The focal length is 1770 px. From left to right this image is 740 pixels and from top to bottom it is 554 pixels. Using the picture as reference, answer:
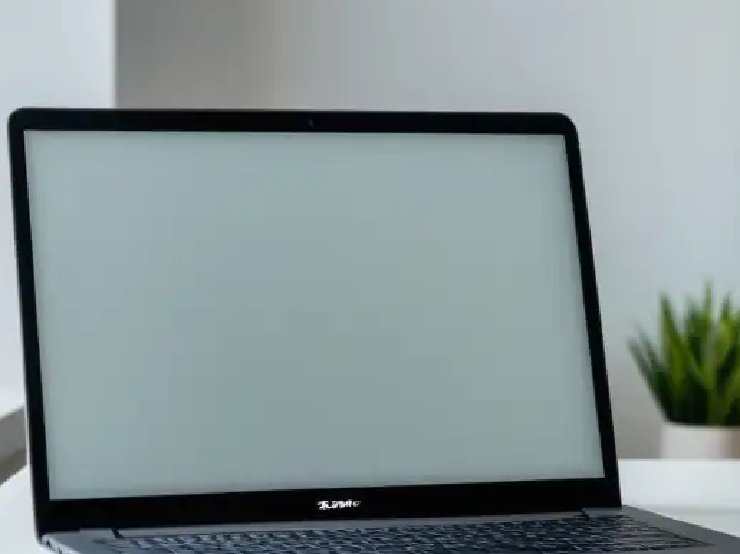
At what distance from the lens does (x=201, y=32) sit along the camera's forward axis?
2.07 m

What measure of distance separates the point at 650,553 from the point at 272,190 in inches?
14.1

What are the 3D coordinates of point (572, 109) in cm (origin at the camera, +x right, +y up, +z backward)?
(24, 20, -207)

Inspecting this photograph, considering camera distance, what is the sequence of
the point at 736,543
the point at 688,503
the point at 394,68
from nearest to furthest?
the point at 736,543
the point at 688,503
the point at 394,68

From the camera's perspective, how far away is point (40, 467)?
1.08 meters

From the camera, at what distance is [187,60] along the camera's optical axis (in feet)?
6.80

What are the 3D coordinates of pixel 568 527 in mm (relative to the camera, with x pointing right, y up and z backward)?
(123, -156, -1097)

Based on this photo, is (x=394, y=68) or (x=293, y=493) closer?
(x=293, y=493)

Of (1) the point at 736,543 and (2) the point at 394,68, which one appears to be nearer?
(1) the point at 736,543

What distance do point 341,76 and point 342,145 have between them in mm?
877

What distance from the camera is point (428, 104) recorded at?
81.7 inches

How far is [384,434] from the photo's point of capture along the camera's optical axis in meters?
1.15

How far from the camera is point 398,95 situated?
2.07m

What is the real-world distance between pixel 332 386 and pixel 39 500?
0.20m

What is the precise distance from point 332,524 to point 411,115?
288 mm

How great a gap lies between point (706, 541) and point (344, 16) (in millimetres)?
1151

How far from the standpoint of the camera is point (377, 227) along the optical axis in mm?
1199

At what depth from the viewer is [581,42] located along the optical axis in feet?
6.77

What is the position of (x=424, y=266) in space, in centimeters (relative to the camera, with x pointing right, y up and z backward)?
(4, 1, -120)

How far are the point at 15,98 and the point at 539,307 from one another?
2.93ft

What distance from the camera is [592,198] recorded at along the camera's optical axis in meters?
2.08

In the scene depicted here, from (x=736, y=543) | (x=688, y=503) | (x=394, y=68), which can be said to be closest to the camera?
(x=736, y=543)
